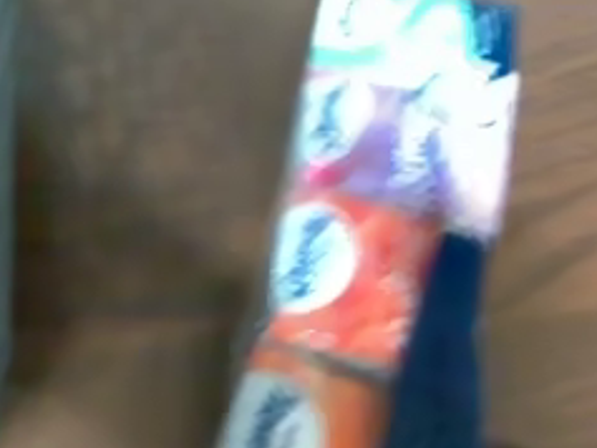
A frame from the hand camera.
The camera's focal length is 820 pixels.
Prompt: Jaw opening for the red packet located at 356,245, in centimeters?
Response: 4.2 cm

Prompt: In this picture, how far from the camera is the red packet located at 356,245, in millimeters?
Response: 240 mm

